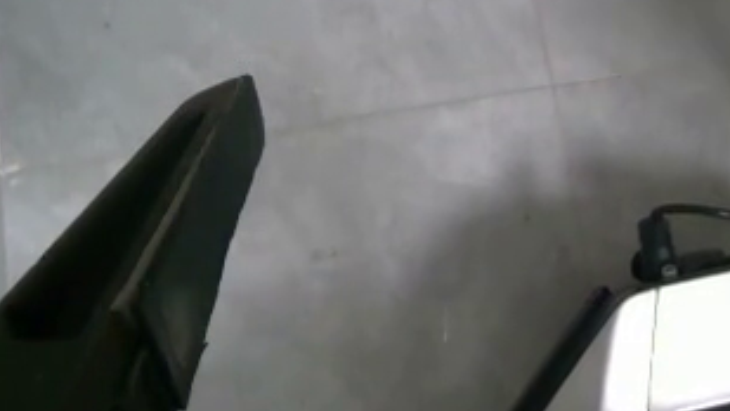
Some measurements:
The distance from the camera to the spot at pixel x=724, y=145 comes out to 766 millimeters.
The spot at pixel x=605, y=107 is at a depth of 779 millimeters.
Looking through the camera, the spot at pixel x=452, y=393 is about 769 millimeters away.
